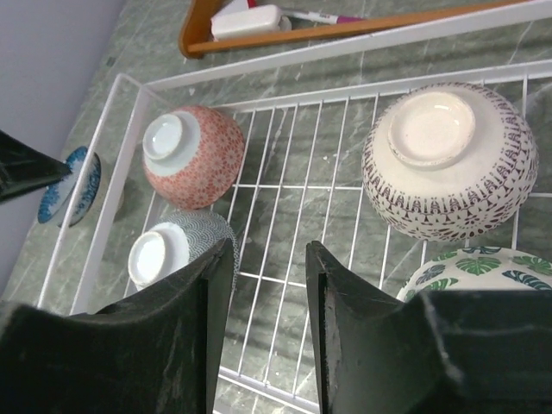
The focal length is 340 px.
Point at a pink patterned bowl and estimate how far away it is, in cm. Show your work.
Location: (192, 144)
Opposite edges: (144, 157), (242, 157)
Apparent size = 242 − 144 = 98 px
Actual size ≈ 9.5 cm
Depth = focal length × actual size / apparent size = 340 × 9.5 / 98 = 33.0 cm
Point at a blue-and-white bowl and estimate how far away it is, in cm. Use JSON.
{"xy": [56, 215], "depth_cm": 42.6}
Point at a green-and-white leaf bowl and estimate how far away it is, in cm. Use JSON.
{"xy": [484, 267], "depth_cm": 18.6}
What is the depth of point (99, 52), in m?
0.72
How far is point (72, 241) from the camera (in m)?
0.56
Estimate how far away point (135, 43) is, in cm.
62.9
